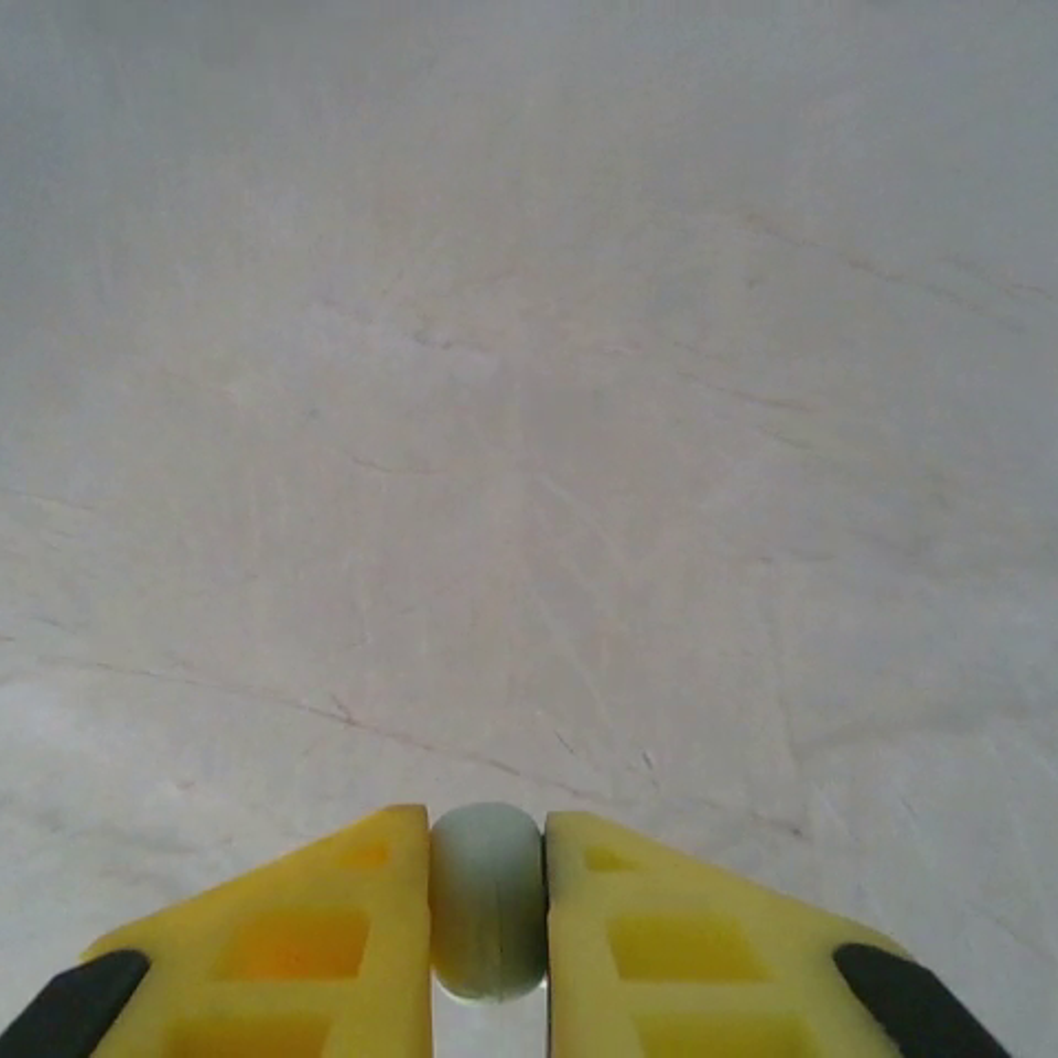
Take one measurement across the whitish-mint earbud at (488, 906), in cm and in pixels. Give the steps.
Physical size ≈ 1.7 cm
Opposite edges: (488, 803), (488, 999)
Apparent size = 999 - 803 = 196 px
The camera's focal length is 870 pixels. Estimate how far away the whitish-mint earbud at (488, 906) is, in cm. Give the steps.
Depth = focal length * physical size / apparent size = 870 * 1.7 / 196 = 7.5 cm
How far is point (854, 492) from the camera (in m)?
0.173
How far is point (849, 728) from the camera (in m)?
0.178
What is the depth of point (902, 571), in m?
0.174
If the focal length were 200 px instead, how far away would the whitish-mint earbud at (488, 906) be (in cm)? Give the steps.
Depth = focal length * physical size / apparent size = 200 * 1.7 / 196 = 1.7 cm
